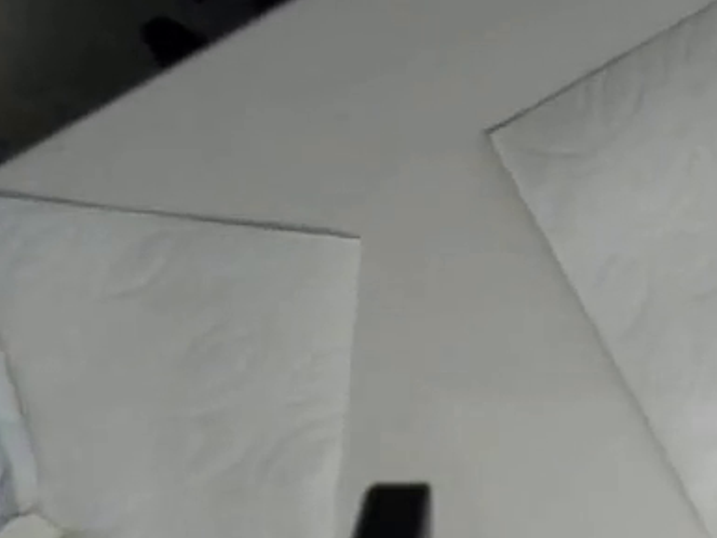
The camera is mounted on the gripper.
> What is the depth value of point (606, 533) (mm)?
399
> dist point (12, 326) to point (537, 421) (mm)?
150
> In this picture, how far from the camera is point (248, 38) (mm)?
387
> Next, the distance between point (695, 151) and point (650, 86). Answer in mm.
23
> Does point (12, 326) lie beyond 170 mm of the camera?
yes
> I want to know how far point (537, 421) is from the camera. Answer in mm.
396
